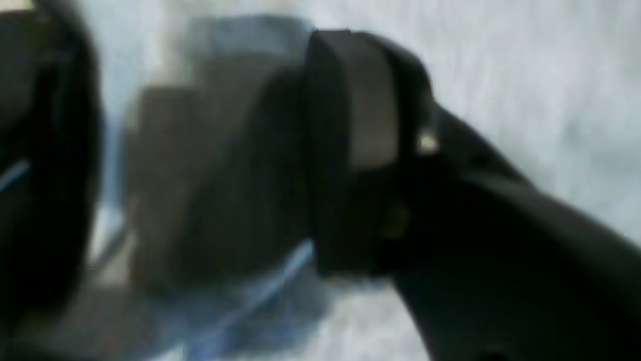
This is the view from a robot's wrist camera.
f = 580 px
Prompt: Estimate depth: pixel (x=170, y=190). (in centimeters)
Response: Roughly 12.4 centimeters.

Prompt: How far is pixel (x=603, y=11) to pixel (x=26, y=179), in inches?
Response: Roughly 6.2 inches.

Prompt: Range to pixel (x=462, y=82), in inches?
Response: Roughly 6.2 inches.

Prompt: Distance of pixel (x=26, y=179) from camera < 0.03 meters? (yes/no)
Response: No.

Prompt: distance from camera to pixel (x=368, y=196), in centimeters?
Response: Roughly 9.3 centimeters.

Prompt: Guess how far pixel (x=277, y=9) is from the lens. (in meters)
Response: Roughly 0.130 meters.

